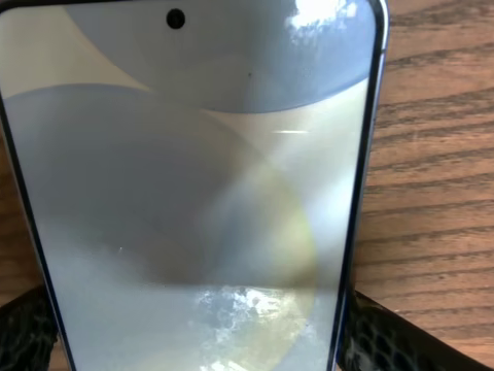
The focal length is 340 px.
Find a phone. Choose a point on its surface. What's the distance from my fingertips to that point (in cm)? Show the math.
Where the fingertips would meet: pixel (195, 304), depth ≈ 9.5 cm
Phone: pixel (185, 106), depth ≈ 6.5 cm
Ahead = object depth - fingertip depth = 6.5 - 9.5 = -3.0 cm
Right of the fingertips ≈ -0.2 cm
Down from the fingertips ≈ -4.9 cm
Total distance = √(ahead² + right² + down²) = √((-3.0)² + (-0.2)² + (-4.9)²) = 5.7 cm
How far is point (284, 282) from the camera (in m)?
0.08
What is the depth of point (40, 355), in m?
0.09
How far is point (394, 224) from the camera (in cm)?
8.5
